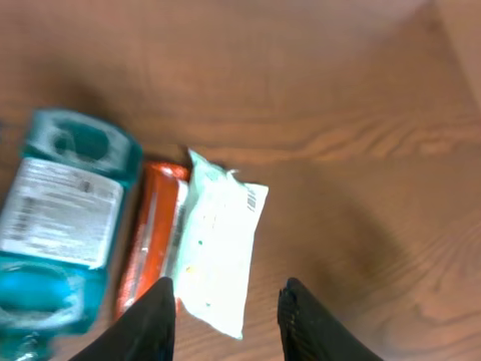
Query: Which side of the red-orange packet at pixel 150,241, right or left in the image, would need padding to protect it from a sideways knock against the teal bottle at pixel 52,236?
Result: Left
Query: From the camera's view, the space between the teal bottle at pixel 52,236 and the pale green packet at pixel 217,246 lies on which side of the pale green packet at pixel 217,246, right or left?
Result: Left
